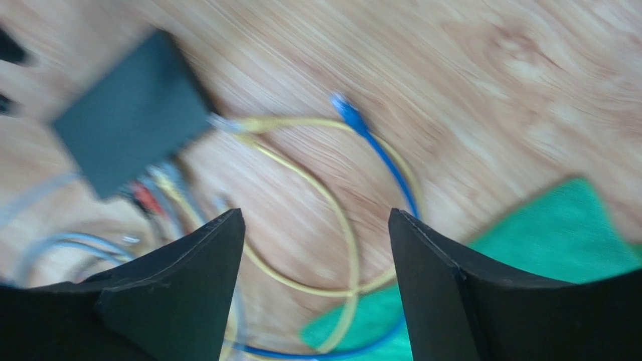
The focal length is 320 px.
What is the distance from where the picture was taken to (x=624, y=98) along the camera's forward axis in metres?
0.245

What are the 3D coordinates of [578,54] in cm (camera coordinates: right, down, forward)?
(20.0, -9.6, 24.5)

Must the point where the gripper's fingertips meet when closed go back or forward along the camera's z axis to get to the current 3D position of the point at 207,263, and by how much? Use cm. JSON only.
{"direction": "back", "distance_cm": 4.6}

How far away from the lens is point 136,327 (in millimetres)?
63

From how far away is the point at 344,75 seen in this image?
0.281 metres

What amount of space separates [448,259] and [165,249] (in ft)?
0.267

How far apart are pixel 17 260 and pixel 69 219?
4.16 inches

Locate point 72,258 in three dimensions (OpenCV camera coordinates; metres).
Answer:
(-0.292, 0.094, 0.382)

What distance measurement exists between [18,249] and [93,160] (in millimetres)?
197

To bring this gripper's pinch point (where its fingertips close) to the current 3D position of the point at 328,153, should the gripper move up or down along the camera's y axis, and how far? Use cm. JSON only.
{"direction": "up", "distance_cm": 4.1}

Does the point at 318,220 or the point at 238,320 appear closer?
the point at 318,220

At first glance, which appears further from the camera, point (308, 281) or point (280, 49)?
point (308, 281)

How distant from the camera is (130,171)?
0.312 meters

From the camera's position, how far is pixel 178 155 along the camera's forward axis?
0.326 metres

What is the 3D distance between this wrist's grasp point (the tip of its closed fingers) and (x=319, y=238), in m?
0.171

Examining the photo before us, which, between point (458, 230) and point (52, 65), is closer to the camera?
point (458, 230)

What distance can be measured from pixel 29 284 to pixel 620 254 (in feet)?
2.063

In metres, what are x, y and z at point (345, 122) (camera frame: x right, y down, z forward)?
(0.025, -0.050, 0.284)

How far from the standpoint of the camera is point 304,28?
27.9cm

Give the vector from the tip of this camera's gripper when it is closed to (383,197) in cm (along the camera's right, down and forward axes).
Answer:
(6.2, 0.0, 14.6)

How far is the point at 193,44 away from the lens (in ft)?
0.987

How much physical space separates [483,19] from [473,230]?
0.573 feet

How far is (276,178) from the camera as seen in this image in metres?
0.312

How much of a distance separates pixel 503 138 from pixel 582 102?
0.202 feet

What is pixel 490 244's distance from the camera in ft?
0.923
